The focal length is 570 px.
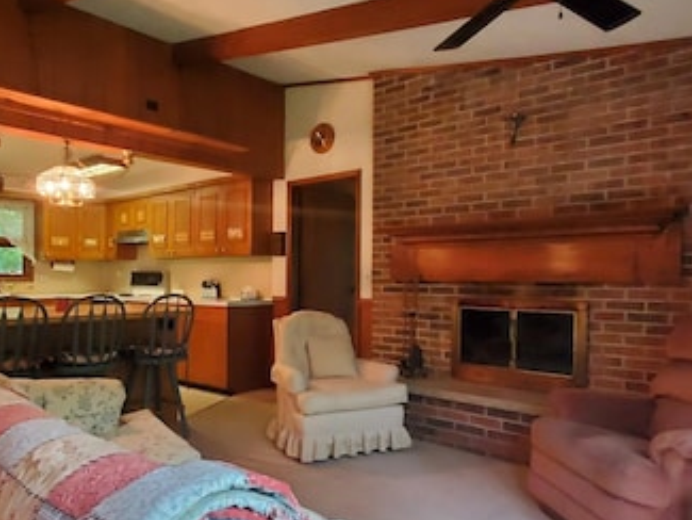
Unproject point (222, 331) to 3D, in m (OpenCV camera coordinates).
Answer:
(-1.25, 0.70, 5.46)

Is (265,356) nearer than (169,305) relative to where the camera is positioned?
No

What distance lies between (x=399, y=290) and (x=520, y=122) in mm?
1477

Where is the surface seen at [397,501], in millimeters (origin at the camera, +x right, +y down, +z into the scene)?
(241, 1283, 3064)

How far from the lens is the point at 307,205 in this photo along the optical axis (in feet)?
18.8

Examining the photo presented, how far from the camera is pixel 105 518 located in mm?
915

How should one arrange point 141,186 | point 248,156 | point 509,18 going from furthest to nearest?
point 141,186 → point 248,156 → point 509,18

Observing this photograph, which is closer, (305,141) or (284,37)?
(284,37)

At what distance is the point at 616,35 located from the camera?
12.2 feet

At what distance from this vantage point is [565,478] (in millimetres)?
2857

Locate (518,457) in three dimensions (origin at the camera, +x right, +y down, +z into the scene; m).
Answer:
(1.05, 1.27, 3.86)

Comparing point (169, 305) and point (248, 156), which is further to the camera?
point (248, 156)

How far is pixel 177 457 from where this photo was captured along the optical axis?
7.06 ft

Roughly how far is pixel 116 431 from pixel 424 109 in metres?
3.34

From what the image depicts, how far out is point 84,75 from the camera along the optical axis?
340 centimetres

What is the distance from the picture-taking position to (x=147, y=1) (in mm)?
3311

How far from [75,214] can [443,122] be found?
484 centimetres

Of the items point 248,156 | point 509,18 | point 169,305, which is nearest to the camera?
point 509,18

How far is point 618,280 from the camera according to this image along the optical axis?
147 inches

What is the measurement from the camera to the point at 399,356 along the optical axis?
4659 millimetres

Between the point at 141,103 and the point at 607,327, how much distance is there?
3.34m

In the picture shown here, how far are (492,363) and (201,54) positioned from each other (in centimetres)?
301

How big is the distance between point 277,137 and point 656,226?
118 inches
